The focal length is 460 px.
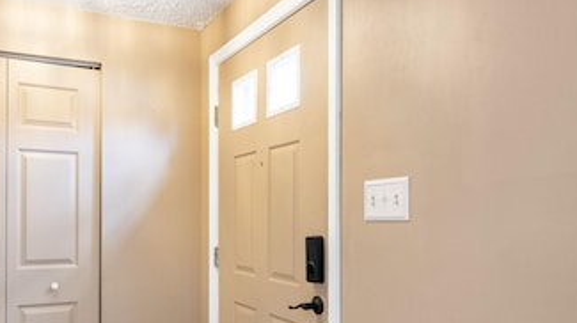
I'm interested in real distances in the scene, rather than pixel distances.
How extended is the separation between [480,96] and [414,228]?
0.40m

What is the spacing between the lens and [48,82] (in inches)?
90.4

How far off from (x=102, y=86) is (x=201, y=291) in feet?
4.23

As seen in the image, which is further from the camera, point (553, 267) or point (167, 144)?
point (167, 144)

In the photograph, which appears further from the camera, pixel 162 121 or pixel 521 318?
pixel 162 121

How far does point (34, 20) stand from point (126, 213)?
1.11m

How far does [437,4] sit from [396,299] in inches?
33.9

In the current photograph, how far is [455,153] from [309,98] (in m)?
0.71

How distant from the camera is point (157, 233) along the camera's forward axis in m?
2.49

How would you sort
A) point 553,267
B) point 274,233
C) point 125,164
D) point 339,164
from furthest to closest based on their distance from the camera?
point 125,164 > point 274,233 > point 339,164 > point 553,267

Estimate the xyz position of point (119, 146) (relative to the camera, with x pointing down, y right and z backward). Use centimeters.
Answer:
(-8, -94, -244)

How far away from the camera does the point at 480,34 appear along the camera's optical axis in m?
1.32

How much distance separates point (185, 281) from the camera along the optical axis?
8.33ft

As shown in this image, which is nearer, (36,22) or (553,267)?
(553,267)

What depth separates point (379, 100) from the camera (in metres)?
1.60

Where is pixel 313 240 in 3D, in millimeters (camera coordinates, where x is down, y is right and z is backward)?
(308, 82, -1776)

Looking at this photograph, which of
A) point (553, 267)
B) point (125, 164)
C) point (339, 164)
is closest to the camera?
point (553, 267)

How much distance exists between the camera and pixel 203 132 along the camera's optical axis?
2679 mm

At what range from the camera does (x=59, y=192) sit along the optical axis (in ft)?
7.38

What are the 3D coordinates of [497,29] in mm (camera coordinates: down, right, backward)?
(-310, 490, -1279)

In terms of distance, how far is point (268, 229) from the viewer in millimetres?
2098

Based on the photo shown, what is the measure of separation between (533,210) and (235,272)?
149 centimetres

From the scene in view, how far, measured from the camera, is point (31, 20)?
7.45 feet
